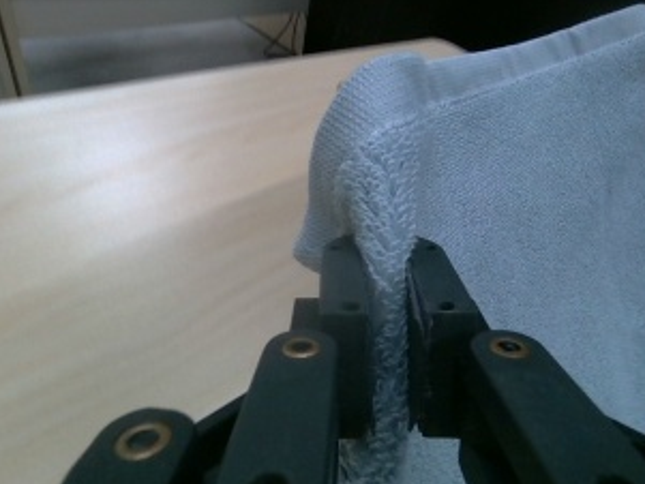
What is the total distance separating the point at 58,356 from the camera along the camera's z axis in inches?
8.26

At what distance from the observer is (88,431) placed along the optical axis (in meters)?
0.19

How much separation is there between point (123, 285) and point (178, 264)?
0.03 m

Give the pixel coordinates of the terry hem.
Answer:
[566,202]

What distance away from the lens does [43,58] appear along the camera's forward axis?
154.4 cm

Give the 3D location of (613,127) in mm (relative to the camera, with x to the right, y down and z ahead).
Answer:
(145, -57, 227)

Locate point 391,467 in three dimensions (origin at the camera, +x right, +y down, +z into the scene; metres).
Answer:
(0.013, 0.042, 0.086)

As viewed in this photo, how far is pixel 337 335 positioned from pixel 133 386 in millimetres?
162

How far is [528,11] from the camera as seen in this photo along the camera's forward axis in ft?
3.31

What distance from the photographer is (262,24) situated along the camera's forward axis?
210.0 cm

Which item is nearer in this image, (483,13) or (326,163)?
(326,163)

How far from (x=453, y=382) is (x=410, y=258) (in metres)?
0.03

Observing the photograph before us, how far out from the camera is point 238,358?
227 millimetres

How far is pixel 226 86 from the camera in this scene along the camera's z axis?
420 mm

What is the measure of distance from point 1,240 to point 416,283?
0.814 feet

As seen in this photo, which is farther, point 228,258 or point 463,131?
point 228,258

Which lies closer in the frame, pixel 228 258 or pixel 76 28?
pixel 228 258

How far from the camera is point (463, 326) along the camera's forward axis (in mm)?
76
